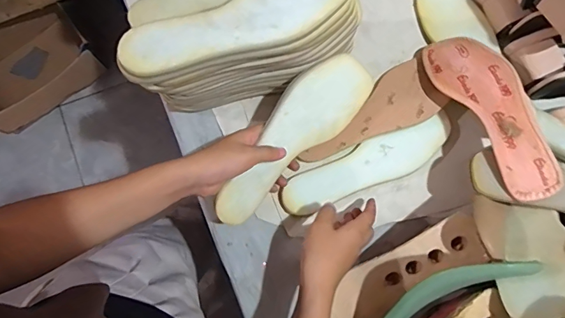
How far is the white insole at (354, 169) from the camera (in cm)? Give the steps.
Endpoints: (280, 201), (450, 130)
Physical size: about 23.8 cm
Apparent size = sqrt((450 - 280)^2 + (201 - 130)^2) = 184 px
Focal length: about 420 px
Distance from the camera = focal length * physical size / apparent size = 420 * 23.8 / 184 = 54.3 cm
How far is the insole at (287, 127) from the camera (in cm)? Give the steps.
Endpoints: (360, 63), (215, 210)
Physical size: about 24.0 cm
Apparent size = sqrt((360 - 215)^2 + (210 - 63)^2) = 206 px
Distance from the camera = focal length * physical size / apparent size = 420 * 24.0 / 206 = 48.9 cm
